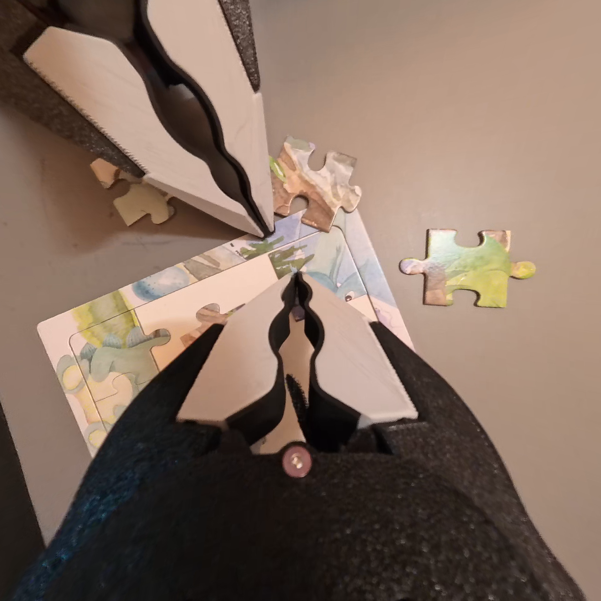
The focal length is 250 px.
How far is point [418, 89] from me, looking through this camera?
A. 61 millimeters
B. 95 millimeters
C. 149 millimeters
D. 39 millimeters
C.
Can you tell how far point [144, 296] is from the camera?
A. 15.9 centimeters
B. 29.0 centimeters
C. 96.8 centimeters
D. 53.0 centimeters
A.
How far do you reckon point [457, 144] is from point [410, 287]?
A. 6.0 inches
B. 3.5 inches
B.
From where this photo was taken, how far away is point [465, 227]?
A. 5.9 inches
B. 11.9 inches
A.
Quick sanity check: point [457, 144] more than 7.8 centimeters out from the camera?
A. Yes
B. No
A.
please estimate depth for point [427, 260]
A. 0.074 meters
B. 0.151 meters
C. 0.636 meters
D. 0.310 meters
B.
